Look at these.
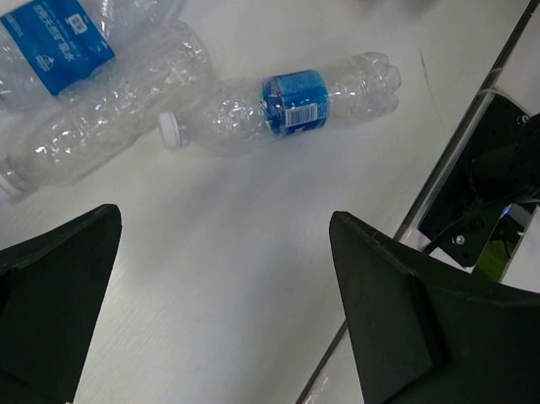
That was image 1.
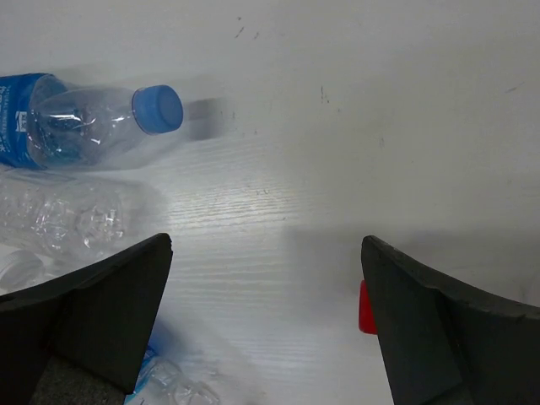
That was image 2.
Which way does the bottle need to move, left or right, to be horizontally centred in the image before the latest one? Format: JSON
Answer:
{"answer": "right"}
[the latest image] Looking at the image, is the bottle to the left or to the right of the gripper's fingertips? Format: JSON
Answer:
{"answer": "left"}
